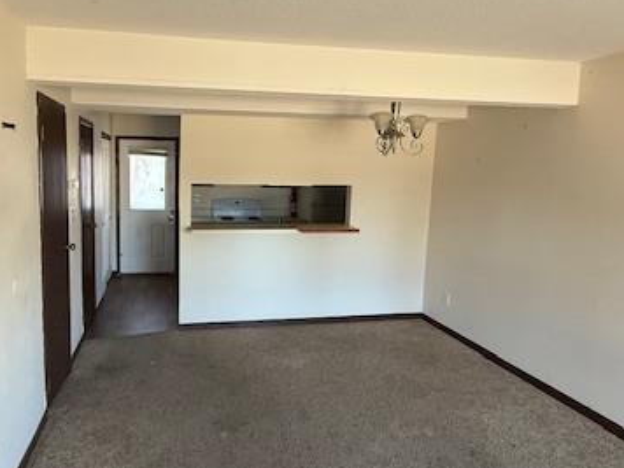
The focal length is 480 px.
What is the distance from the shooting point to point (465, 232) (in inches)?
173

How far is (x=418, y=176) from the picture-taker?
4839mm

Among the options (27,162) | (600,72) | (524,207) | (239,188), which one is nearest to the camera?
(27,162)

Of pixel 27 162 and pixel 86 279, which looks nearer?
pixel 27 162

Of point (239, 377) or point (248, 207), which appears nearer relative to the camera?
point (239, 377)

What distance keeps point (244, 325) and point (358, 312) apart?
1.17 metres

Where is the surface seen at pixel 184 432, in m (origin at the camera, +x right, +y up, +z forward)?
(-0.74, -1.13, 2.71)

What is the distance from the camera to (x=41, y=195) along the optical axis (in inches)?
97.4

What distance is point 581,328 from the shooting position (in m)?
3.30

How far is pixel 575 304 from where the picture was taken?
3.33 metres

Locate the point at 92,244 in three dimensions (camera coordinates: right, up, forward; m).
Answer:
(-2.08, -0.10, 4.24)

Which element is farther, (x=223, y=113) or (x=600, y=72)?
(x=223, y=113)

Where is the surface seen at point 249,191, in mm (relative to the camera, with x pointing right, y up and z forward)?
(-750, 492, 5440)

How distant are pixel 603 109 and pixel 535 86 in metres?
0.39

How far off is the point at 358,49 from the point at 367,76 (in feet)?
0.50

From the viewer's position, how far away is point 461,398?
3.40 m

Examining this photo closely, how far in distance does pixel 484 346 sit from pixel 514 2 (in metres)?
2.94

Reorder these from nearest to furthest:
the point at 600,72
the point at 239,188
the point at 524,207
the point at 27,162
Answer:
the point at 27,162 → the point at 600,72 → the point at 524,207 → the point at 239,188

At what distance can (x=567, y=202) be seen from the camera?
133 inches

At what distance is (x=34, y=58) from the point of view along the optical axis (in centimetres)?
216

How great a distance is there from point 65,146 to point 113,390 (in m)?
1.68

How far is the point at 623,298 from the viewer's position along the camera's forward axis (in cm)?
303

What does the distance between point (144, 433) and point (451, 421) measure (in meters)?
1.83
